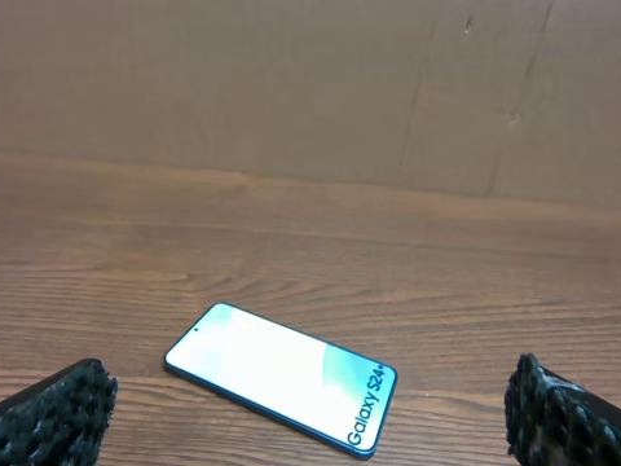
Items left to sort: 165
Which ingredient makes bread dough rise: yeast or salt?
Yeast
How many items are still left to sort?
165 items
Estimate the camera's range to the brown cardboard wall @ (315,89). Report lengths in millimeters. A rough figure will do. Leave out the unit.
567
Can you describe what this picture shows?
A flat phone-like device with a pale screen reading "Galaxy S24+" lies on a brown wood-grain surface in front of a plain brown backdrop, with two dark gripper fingers at the lower edges.
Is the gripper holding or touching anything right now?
No, the gripper is open and isn't holding or touching any object.
